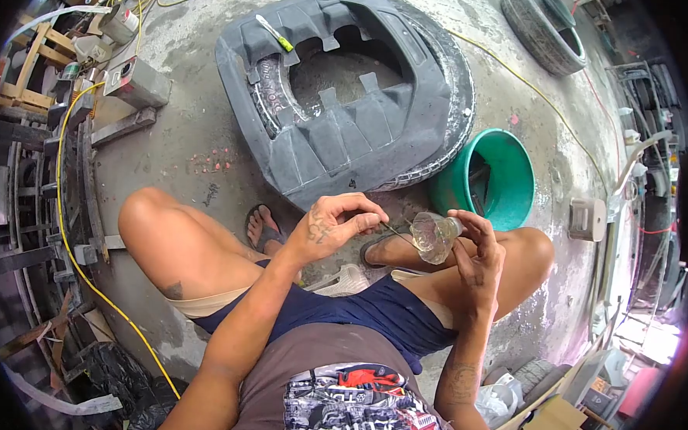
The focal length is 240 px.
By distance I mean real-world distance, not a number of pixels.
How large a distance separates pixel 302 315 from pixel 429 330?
23.6 centimetres

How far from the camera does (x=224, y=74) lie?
376 mm

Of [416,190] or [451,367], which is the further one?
[416,190]

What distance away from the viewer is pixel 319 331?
1.116 feet

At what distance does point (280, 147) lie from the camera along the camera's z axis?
0.426 meters

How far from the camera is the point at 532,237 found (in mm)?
317

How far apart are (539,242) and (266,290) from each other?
1.451 feet

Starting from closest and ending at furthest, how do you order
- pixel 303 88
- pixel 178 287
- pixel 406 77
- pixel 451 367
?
1. pixel 178 287
2. pixel 451 367
3. pixel 406 77
4. pixel 303 88

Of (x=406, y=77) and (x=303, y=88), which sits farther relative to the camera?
(x=303, y=88)

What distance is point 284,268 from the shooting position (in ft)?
0.994

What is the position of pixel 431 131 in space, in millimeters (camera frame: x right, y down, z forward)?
(191, -180, 470)

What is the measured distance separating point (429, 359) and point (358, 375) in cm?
71.1

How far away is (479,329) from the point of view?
29.0 cm

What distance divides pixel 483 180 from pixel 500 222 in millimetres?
161

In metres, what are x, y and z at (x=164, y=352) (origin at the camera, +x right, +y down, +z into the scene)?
(-0.771, 0.613, 0.683)

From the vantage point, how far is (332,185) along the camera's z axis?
0.459m

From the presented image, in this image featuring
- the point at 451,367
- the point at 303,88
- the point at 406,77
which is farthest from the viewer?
the point at 303,88

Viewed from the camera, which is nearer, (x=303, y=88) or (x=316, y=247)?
(x=316, y=247)

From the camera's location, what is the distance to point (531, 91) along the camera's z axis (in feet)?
2.611

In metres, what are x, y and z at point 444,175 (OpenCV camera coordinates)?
(0.274, -0.105, 0.599)

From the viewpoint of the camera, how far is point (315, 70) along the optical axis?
68.4 cm

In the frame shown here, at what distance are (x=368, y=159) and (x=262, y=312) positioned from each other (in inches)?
13.09

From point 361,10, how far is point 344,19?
0.164 ft
